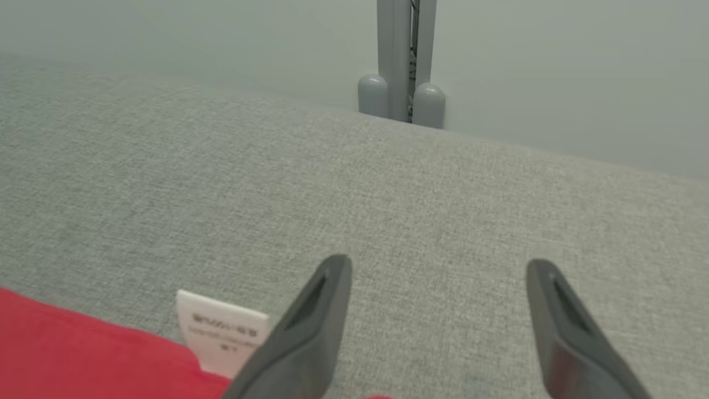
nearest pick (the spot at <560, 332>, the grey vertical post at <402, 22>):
The spot at <560, 332>
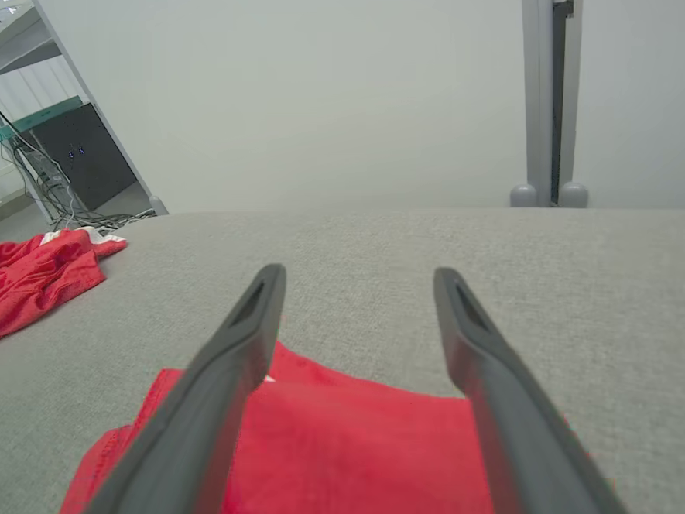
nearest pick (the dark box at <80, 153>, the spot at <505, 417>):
The spot at <505, 417>
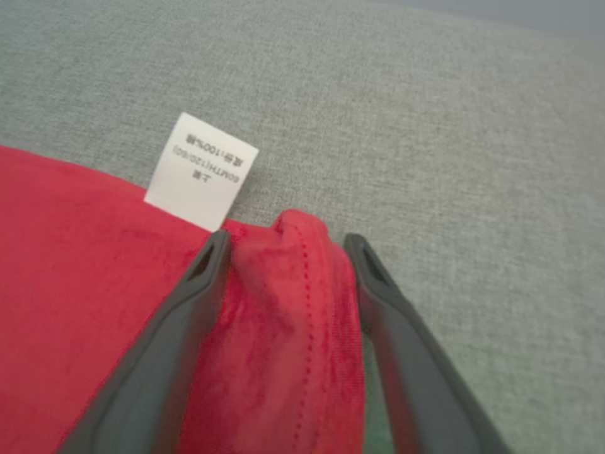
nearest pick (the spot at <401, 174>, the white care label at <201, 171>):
The white care label at <201, 171>
